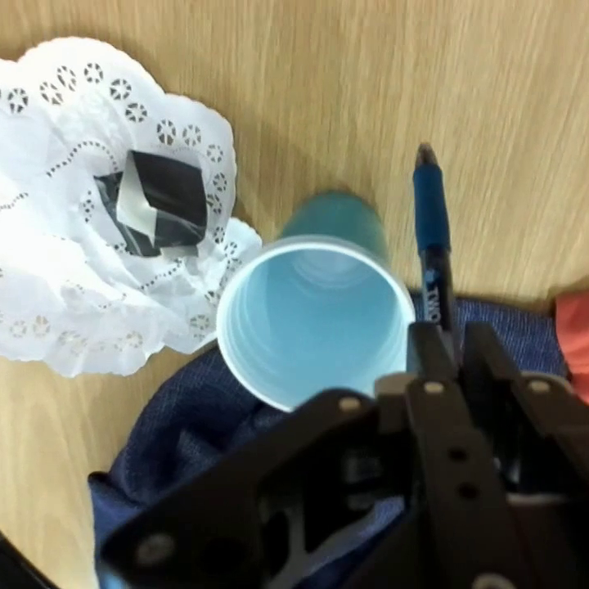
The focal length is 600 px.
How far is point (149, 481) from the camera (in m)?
0.424
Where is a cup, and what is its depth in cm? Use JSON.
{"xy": [343, 220], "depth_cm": 32.0}
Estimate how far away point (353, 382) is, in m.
0.307
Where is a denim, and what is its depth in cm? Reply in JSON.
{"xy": [187, 441], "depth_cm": 41.1}
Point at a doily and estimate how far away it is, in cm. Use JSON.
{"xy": [15, 261], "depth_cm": 39.9}
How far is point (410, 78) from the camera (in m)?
0.345
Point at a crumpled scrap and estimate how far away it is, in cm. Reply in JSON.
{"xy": [167, 201], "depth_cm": 34.0}
